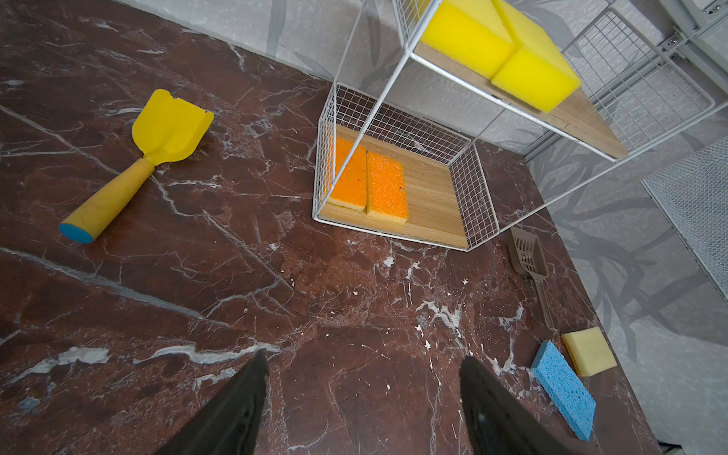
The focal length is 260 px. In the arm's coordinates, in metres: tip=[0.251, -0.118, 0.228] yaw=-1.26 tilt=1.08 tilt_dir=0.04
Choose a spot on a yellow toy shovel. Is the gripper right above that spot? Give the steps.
Yellow toy shovel: at (170, 127)
Going straight down, the gripper lands at: (264, 388)
Error right in the image ≈ -0.164 m
Error up in the image ≈ 0.265 m
Image right, in the arm's axes = (cos(yaw), sin(yaw)) = (cos(-1.26), sin(-1.26)) = (0.306, -0.952)
Image up, in the arm's axes = (-sin(yaw), cos(yaw)) = (0.952, 0.306)
Move = error right × image right + error up × image up = -0.164 × (0.306, -0.952) + 0.265 × (0.952, 0.306) = (0.202, 0.237) m
New position = tip + move = (0.251, -0.118) + (0.202, 0.237) = (0.453, 0.119) m
Length of the move = √(0.202² + 0.237²) = 0.311 m
Lined up (within 0.02 m)? 0.311 ≥ 0.02, so no
